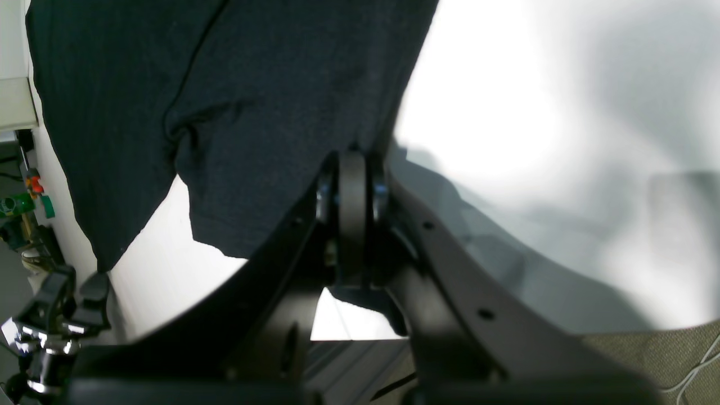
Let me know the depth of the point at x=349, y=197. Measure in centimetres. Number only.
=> 9.4
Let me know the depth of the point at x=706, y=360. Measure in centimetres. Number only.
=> 62.7
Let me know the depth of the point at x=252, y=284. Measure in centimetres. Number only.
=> 6.5
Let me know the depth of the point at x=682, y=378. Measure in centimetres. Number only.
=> 65.9
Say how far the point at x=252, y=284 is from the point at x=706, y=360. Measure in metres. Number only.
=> 0.987
